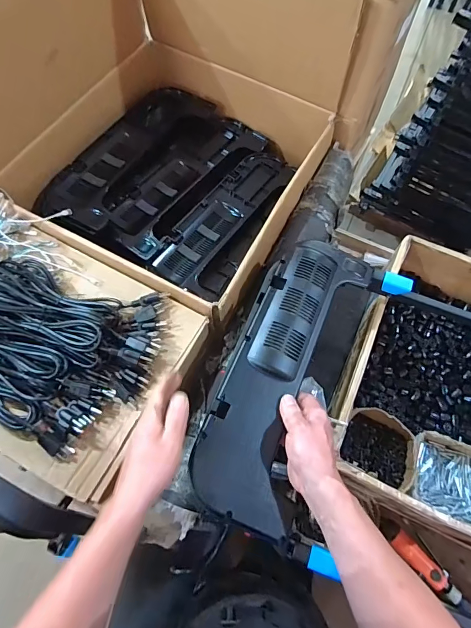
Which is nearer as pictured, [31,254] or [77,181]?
[31,254]

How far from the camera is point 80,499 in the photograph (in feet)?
1.919

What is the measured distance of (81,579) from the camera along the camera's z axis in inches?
16.40

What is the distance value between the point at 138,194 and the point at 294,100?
19.36 inches

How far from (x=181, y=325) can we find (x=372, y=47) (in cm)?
66.1

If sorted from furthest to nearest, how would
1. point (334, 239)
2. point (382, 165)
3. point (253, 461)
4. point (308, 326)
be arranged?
point (382, 165)
point (334, 239)
point (308, 326)
point (253, 461)

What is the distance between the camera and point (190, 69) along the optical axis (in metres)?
0.981

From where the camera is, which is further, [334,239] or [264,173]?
[264,173]

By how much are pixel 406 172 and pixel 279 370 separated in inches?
46.70

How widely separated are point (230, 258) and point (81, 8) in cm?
57.7

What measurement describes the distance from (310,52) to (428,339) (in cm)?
69.8

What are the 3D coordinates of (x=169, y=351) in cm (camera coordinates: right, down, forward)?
(-11.0, 6.2, 66.1)

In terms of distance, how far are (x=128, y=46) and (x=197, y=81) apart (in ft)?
0.609

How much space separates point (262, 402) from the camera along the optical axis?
1.896 feet

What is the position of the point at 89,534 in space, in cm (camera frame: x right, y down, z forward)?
(-16.0, 24.4, 44.5)

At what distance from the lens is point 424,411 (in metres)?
0.814

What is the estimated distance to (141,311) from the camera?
0.674 metres

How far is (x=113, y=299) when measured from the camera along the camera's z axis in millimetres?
684

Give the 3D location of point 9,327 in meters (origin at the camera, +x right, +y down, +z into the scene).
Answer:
(-0.374, 0.021, 0.657)

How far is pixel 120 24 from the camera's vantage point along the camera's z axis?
83.1 centimetres

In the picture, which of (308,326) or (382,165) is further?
(382,165)

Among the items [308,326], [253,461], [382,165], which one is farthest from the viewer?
[382,165]

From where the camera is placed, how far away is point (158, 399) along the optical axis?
1.759ft
